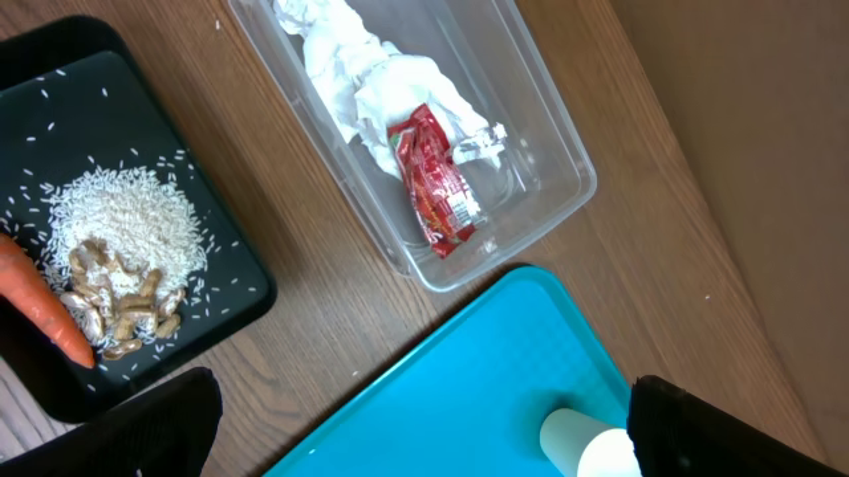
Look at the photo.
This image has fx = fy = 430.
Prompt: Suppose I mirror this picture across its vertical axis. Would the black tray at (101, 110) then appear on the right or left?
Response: Right.

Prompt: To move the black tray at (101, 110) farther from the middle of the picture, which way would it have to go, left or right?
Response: Left.

